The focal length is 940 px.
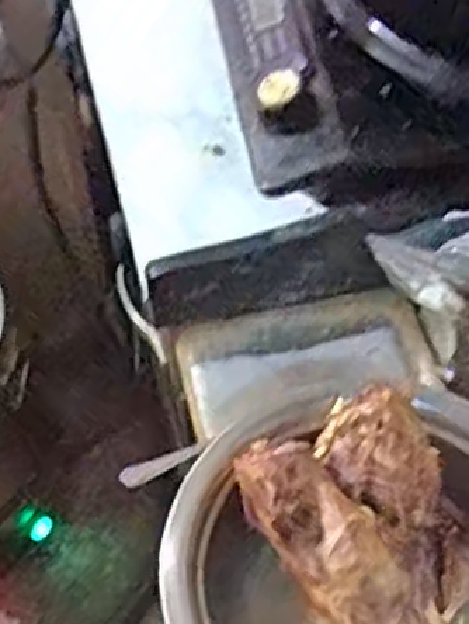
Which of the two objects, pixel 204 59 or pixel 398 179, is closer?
pixel 398 179

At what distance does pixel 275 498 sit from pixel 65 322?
83.3 cm

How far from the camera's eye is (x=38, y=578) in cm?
136.8

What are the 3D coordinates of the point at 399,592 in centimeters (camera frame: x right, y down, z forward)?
(9.6, 16.3, 52.9)

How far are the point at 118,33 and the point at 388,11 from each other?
0.743 feet

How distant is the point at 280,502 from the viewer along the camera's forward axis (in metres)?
0.524

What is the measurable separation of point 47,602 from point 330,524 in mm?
963

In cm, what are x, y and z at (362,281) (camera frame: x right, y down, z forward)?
(8.9, -2.0, 65.6)

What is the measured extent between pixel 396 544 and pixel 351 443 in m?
0.065

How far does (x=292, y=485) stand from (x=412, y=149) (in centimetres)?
23.2

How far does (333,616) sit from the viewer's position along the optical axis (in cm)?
52.8

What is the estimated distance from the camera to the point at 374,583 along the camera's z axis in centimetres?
52.4

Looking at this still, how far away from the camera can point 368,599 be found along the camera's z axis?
52.5 cm

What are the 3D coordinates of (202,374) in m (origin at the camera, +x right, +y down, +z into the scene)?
(-0.022, 0.045, 0.668)

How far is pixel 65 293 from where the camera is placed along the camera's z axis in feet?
4.267

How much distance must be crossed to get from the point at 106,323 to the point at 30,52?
36.8 cm

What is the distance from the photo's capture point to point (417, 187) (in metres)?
0.615

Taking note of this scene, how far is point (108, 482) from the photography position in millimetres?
1371

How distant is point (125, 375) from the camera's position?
1353 millimetres
